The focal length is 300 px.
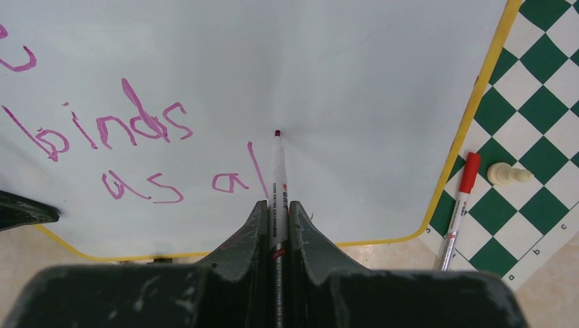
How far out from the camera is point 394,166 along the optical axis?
0.211m

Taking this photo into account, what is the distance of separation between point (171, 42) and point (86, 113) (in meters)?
0.074

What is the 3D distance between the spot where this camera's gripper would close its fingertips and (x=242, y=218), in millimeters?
115

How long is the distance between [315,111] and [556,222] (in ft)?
1.013

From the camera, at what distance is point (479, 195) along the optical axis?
0.309 m

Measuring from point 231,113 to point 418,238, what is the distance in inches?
9.74

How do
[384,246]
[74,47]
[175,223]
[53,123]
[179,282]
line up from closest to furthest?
[179,282]
[74,47]
[53,123]
[175,223]
[384,246]

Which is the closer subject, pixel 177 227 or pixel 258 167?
pixel 258 167

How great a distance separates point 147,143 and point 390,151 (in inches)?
6.33

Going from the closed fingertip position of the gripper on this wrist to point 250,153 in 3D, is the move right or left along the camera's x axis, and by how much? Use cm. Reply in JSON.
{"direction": "left", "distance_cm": 2.2}

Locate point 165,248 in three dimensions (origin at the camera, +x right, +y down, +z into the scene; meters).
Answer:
(-0.124, 0.082, 0.293)

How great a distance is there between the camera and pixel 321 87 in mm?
164

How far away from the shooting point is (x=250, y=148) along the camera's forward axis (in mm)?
196

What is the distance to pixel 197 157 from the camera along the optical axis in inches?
7.89

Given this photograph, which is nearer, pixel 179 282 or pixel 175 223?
pixel 179 282

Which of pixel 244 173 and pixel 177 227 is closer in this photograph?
pixel 244 173

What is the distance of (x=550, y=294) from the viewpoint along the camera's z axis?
1.014 ft

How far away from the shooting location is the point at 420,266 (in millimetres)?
315

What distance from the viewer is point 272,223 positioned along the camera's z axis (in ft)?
0.349

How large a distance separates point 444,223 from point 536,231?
0.096 m

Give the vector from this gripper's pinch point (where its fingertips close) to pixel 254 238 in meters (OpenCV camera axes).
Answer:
(-0.007, 0.002, -0.059)

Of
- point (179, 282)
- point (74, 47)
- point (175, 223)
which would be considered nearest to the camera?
point (179, 282)

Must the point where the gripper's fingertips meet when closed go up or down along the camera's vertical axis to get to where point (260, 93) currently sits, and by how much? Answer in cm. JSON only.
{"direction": "up", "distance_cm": 6.1}

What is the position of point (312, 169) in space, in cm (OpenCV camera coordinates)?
(1.6, 0.3, 21.2)

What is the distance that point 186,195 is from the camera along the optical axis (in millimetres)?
230

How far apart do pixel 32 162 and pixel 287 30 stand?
0.196 meters

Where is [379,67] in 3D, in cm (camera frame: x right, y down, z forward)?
(4.8, -5.3, 15.7)
